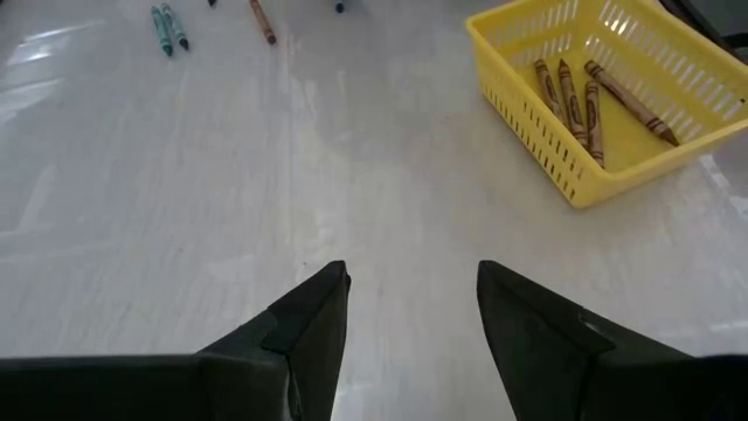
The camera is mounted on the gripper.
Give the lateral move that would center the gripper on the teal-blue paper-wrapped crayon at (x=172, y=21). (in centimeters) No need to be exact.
Left: 23 centimeters.
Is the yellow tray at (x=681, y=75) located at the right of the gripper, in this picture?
Yes.
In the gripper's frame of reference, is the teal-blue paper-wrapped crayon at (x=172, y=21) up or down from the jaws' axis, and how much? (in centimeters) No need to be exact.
Up: 11 centimeters.
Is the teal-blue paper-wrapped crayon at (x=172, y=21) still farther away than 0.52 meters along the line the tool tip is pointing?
No.
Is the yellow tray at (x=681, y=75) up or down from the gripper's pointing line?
Up.
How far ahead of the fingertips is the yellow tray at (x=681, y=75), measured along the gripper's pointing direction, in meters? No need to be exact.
0.16 meters.
